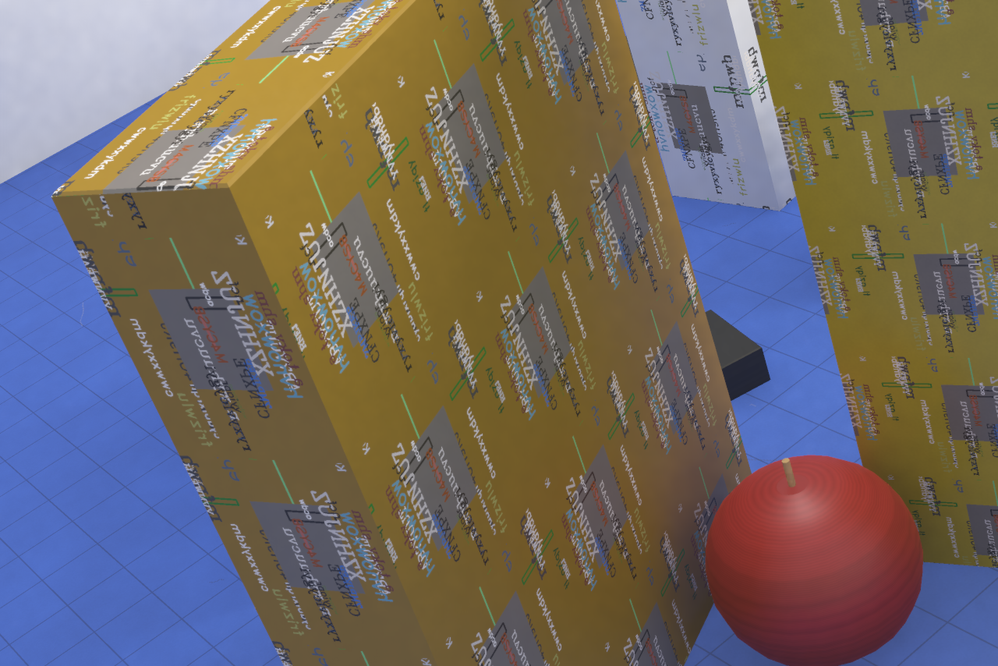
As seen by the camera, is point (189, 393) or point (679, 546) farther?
point (679, 546)

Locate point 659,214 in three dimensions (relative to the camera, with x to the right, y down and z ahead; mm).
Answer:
(54, -40, 595)

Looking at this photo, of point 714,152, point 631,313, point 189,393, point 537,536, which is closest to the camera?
point 189,393

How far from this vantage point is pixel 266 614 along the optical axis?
0.496m

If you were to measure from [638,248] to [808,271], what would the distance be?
0.242m

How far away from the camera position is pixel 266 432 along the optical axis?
0.447 m

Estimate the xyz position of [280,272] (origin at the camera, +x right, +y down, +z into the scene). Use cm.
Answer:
(-5.2, -1.4, 41.6)

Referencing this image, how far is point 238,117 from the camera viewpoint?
43.2cm

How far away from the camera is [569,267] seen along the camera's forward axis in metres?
0.540

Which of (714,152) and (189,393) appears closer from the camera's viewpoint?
(189,393)

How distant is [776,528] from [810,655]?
0.143ft

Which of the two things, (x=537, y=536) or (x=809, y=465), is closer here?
(x=537, y=536)

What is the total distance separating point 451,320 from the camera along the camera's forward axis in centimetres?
48.2

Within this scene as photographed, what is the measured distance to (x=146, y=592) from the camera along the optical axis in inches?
29.54

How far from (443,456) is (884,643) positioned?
0.185 metres

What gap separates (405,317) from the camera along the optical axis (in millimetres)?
462

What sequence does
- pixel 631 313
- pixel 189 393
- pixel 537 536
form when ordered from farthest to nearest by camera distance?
pixel 631 313 > pixel 537 536 > pixel 189 393

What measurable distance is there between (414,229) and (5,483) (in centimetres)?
46.7

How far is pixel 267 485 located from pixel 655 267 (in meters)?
0.185

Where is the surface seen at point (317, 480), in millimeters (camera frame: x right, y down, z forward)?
(-46, 38, 450)

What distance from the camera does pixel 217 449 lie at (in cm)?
46.0

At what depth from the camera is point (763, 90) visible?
32.68 inches

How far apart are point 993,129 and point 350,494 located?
0.215m
